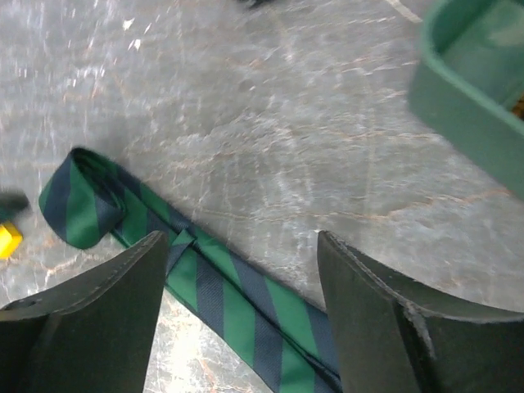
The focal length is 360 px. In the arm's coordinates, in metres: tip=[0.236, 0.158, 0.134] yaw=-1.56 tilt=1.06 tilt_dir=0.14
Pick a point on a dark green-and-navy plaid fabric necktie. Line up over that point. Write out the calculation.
Dark green-and-navy plaid fabric necktie: at (96, 201)
Spot straight below the gripper: (281, 245)
Gap right in the picture: about -0.129 m
Gap up in the picture: about 0.030 m
Picture right, in the arm's axes = (cos(yaw), sin(yaw)) = (cos(-1.56), sin(-1.56)) = (0.011, -1.000)
Picture up, in the arm's axes = (-sin(yaw), cos(yaw)) = (1.000, 0.011)
Move = gap right * picture right + gap up * picture up = -0.129 * (0.011, -1.000) + 0.030 * (1.000, 0.011) = (0.029, 0.129) m
New position = tip + move = (0.236, 0.158) + (0.029, 0.129) = (0.265, 0.287) m
Distance to move = sqrt(0.029^2 + 0.129^2) = 0.132 m
Lined up before moving (within 0.02 m)? 0.132 >= 0.02, so no
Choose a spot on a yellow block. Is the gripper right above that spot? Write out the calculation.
Yellow block: at (5, 237)
Spot straight below the gripper: (281, 245)
Gap right in the picture: about -0.246 m
Gap up in the picture: about 0.007 m
Picture right, in the arm's axes = (cos(yaw), sin(yaw)) = (cos(-1.56), sin(-1.56)) = (0.011, -1.000)
Picture up, in the arm's axes = (-sin(yaw), cos(yaw)) = (1.000, 0.011)
Move = gap right * picture right + gap up * picture up = -0.246 * (0.011, -1.000) + 0.007 * (1.000, 0.011) = (0.004, 0.246) m
New position = tip + move = (0.236, 0.158) + (0.004, 0.246) = (0.240, 0.404) m
Distance to move = sqrt(0.004^2 + 0.246^2) = 0.246 m
Lined up (within 0.02 m)? 0.246 >= 0.02, so no
